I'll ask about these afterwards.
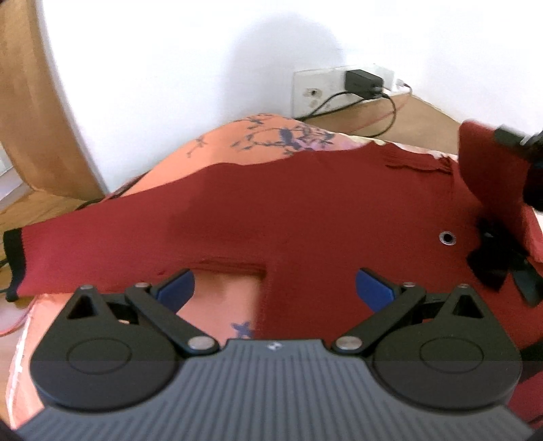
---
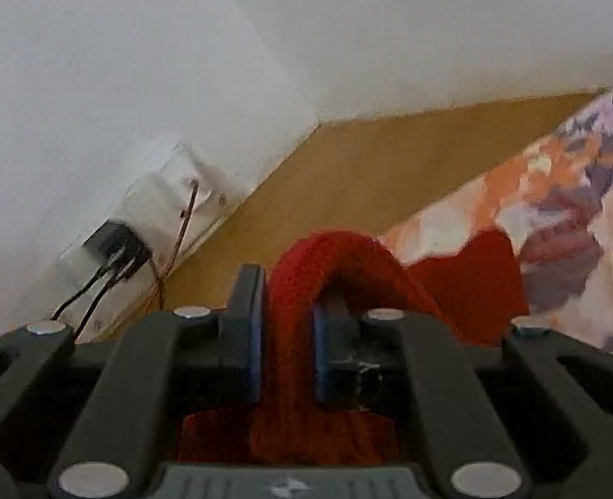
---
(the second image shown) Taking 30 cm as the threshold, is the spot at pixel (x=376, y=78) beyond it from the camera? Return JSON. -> {"result": true}
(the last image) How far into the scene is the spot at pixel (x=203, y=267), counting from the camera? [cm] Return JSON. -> {"result_cm": 67.9}
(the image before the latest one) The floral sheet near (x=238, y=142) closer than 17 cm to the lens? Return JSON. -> {"result": false}
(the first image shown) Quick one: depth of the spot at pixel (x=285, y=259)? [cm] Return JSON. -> {"result_cm": 23.3}
